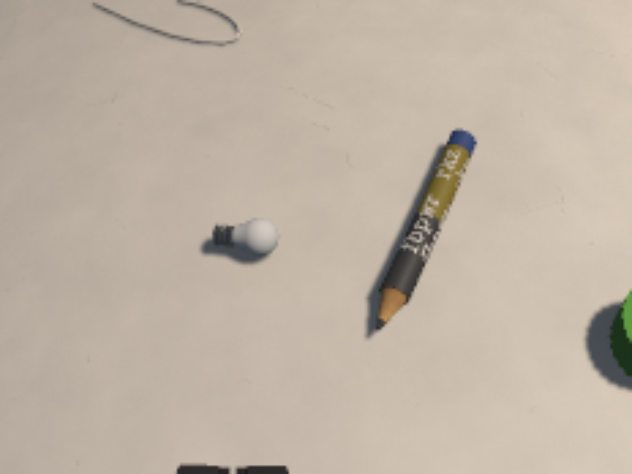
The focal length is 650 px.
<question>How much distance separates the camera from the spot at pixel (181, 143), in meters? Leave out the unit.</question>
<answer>0.423</answer>
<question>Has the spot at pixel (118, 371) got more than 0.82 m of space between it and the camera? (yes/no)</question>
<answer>No</answer>
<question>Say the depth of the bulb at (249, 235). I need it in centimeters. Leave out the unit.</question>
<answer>34.7</answer>
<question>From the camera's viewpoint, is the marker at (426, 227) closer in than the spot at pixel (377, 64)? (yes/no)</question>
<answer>Yes</answer>
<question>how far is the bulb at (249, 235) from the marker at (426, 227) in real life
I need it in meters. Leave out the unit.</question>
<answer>0.094</answer>
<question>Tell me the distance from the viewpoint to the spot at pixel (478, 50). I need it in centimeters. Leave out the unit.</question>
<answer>44.1</answer>
